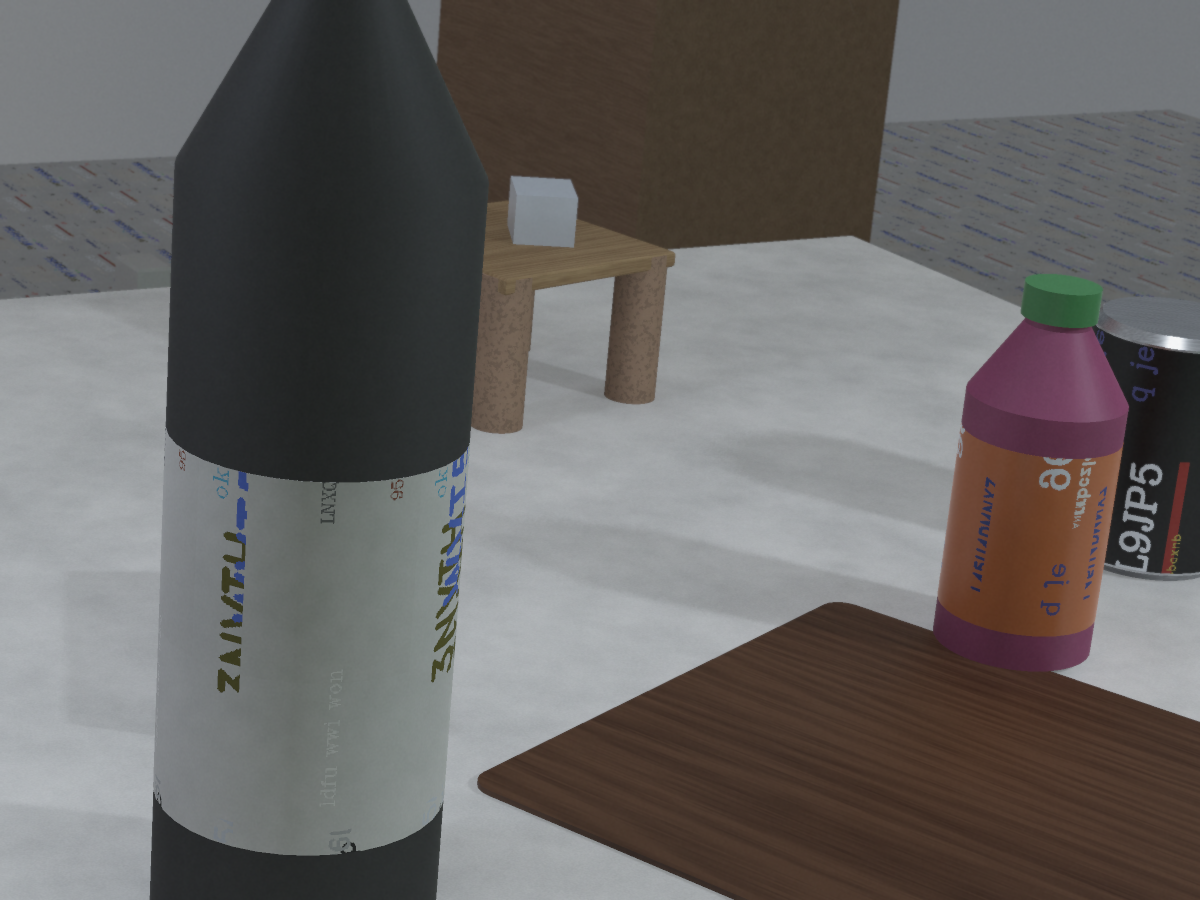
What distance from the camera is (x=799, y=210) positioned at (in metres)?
4.12

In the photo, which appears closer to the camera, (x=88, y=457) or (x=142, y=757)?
(x=142, y=757)

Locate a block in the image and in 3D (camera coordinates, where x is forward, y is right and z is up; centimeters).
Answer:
(542, 211), at (128.6, -2.8, 11.7)

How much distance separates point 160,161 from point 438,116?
4.92 metres

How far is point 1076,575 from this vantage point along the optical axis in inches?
40.21

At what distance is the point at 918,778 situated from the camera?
93.0cm

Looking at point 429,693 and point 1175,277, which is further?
point 1175,277

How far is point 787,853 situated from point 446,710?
14.9 centimetres

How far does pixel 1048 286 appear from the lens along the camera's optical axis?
100.7 cm

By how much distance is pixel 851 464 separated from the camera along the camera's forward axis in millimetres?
1257

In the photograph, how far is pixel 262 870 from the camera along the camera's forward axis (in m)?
0.76

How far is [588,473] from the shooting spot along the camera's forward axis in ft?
3.98

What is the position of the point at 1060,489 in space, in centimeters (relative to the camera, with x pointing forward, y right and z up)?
(100.5, 17.7, -1.5)

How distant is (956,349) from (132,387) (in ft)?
1.53

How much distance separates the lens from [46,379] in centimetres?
127.4

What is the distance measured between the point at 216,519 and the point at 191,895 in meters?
0.12

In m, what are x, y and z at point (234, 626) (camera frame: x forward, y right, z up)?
(0.738, -0.103, -0.050)

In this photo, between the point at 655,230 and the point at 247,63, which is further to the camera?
the point at 655,230
